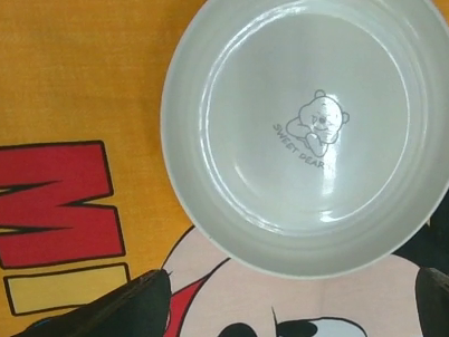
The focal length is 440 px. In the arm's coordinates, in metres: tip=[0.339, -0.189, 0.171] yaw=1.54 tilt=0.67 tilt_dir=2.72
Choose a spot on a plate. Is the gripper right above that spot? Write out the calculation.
Plate: pixel (316, 99)
Spot straight below the gripper: (229, 198)
Error right in the image ≈ 0.059 m
Error up in the image ≈ 0.062 m
Image right, in the arm's axes = (cos(yaw), sin(yaw)) = (cos(1.54), sin(1.54)) = (0.031, 1.000)
Image up, in the arm's axes = (-sin(yaw), cos(yaw)) = (-1.000, 0.031)
Move = error right × image right + error up × image up = 0.059 × (0.031, 1.000) + 0.062 × (-1.000, 0.031) = (-0.060, 0.061) m
Goal = tip + move = (0.339, -0.189) + (-0.060, 0.061) = (0.279, -0.128) m
Length of the move = √((-0.060)² + 0.061²) = 0.086 m
Lined up (within 0.02 m)? 0.086 ≥ 0.02, so no
